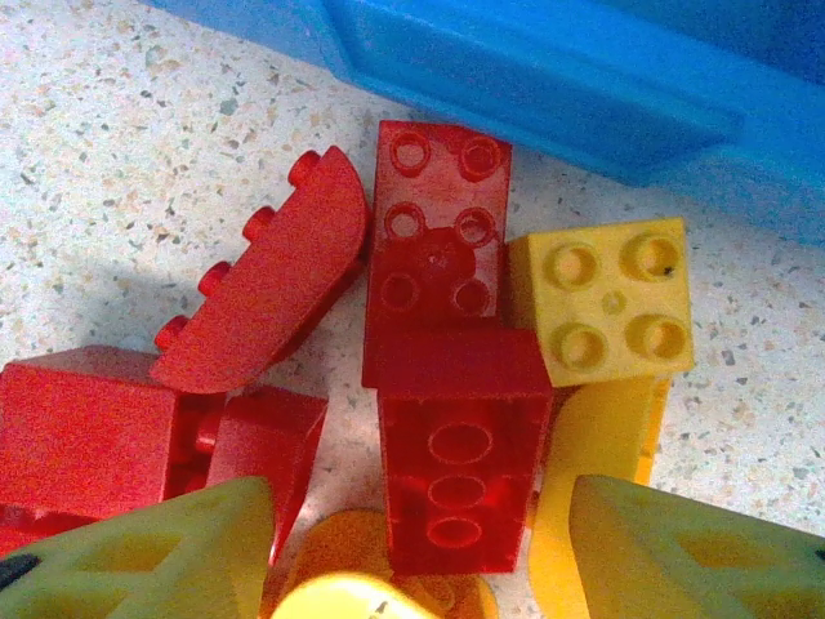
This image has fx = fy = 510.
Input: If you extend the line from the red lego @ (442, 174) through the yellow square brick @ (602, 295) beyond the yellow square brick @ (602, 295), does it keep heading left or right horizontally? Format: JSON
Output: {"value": "right"}
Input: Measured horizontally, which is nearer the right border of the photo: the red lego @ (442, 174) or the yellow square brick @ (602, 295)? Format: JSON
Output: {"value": "the yellow square brick"}
